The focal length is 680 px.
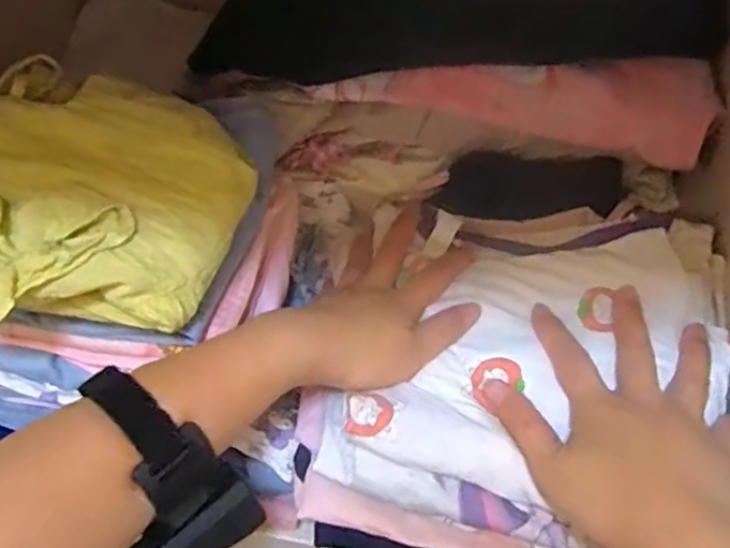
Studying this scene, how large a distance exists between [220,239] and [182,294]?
0.040 meters

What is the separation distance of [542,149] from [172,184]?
27.2 centimetres

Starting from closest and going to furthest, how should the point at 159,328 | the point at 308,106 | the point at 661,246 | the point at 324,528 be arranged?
the point at 159,328 < the point at 324,528 < the point at 661,246 < the point at 308,106

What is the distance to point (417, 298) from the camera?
0.443 metres

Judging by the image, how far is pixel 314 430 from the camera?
407mm

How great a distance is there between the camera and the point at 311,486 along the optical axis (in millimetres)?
389

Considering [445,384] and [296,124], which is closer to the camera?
[445,384]

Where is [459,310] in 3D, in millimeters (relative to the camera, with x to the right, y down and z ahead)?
(57, 22, 432)

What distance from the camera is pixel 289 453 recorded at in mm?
399

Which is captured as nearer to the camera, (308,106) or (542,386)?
(542,386)

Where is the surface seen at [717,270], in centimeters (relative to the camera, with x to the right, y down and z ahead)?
(22.2, -0.3, 45.4)

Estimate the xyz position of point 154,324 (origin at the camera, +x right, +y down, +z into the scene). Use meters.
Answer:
(-0.110, 0.026, 0.349)

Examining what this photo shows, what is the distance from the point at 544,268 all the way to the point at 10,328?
340 mm

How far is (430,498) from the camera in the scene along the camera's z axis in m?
0.371

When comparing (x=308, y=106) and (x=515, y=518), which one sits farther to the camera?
(x=308, y=106)

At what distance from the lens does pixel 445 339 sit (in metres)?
0.421

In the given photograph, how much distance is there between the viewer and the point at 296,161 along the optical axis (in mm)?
511

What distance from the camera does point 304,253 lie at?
1.623 feet

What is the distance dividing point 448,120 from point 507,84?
0.047 metres

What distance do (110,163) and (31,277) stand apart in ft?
0.321

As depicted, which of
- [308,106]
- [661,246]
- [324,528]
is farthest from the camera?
[308,106]

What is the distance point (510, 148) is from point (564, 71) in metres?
0.065

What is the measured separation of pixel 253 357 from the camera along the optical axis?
0.336 m
